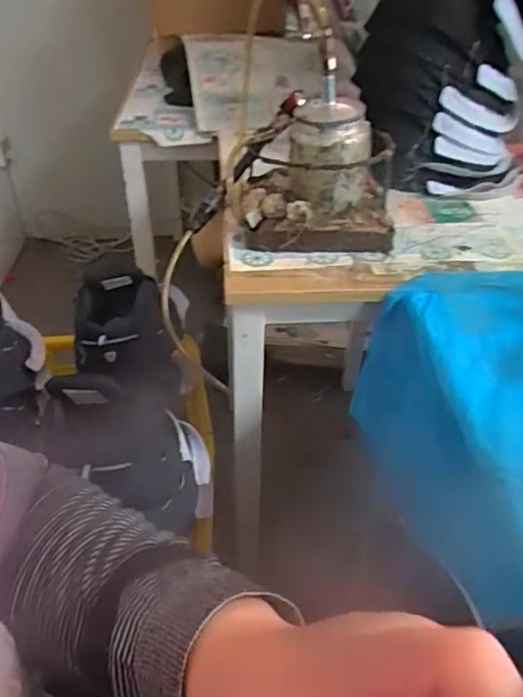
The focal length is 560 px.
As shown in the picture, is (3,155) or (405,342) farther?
(3,155)

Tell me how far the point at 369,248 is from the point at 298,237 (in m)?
0.098

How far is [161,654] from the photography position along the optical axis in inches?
8.50

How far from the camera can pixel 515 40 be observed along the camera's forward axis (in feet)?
3.077

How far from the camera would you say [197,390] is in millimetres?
1072

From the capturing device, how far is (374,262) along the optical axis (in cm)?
73.1

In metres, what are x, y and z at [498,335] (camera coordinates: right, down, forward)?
(0.259, -0.015, 0.607)

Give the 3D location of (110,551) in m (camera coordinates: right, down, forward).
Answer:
(-0.077, 0.103, 0.282)

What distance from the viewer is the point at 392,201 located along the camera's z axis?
0.880m

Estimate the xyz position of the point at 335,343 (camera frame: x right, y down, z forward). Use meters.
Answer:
(0.225, -0.015, 1.696)

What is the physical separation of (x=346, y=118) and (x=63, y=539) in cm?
59.9

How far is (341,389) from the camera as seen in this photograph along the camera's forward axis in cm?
172.9

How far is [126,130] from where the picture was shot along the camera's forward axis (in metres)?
1.135

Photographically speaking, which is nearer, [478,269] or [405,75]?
[478,269]

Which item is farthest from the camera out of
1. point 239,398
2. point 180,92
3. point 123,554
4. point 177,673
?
point 180,92

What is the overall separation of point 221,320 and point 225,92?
0.688 metres

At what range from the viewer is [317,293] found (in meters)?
0.679

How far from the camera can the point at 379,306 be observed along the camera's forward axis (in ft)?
2.320

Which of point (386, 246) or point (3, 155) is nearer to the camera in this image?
point (386, 246)

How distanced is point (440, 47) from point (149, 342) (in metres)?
0.659

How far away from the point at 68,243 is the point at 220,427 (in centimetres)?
121.7

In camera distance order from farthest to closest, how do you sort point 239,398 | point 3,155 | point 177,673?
point 3,155, point 239,398, point 177,673

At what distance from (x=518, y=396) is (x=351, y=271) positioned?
26.5cm
